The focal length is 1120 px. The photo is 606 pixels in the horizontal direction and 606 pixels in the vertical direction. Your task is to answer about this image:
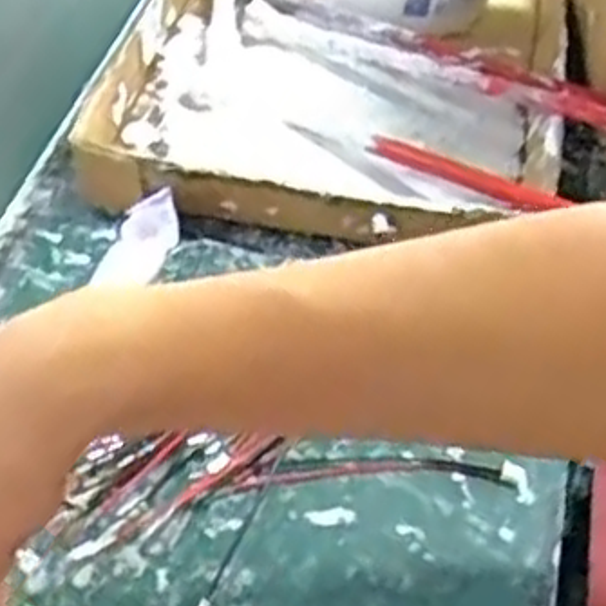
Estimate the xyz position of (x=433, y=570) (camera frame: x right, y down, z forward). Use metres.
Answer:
(0.050, 0.102, 0.435)

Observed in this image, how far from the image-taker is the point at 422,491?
0.456m

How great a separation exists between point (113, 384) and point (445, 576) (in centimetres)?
17.6

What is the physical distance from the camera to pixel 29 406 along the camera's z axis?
0.326 meters

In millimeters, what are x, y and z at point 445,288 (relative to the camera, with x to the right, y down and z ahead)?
(40, -4, 312)

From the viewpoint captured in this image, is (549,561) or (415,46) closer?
(549,561)

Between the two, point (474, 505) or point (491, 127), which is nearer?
point (474, 505)

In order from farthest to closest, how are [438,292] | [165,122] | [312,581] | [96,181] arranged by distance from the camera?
[165,122] → [96,181] → [312,581] → [438,292]

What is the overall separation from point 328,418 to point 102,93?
31.6 cm

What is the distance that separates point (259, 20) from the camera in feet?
2.174

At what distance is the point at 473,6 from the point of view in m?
0.679

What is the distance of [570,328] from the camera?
322mm

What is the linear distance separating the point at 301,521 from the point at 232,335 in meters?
0.157

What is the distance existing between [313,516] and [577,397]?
15.1cm

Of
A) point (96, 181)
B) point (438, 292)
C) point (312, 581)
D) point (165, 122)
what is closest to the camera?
point (438, 292)

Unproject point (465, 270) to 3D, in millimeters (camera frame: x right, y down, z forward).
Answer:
(45, -9, 311)

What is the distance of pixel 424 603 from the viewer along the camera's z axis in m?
0.426

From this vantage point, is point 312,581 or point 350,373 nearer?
point 350,373

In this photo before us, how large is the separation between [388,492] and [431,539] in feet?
0.083

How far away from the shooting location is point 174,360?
0.316 metres

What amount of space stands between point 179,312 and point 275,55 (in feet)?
1.210

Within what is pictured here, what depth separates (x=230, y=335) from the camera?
0.312 meters

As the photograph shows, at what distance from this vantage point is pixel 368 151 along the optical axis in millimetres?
581
